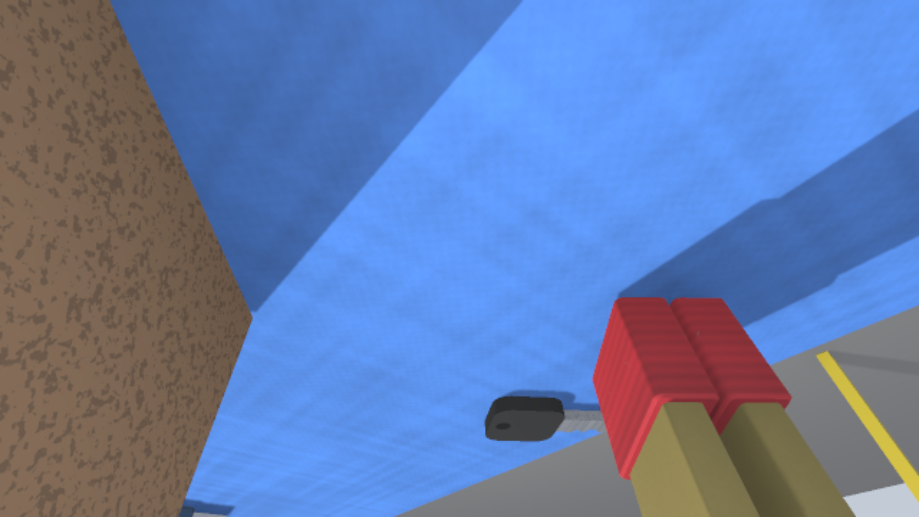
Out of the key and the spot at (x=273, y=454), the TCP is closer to the key.
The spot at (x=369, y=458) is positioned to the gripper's left.
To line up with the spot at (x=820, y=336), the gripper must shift right.
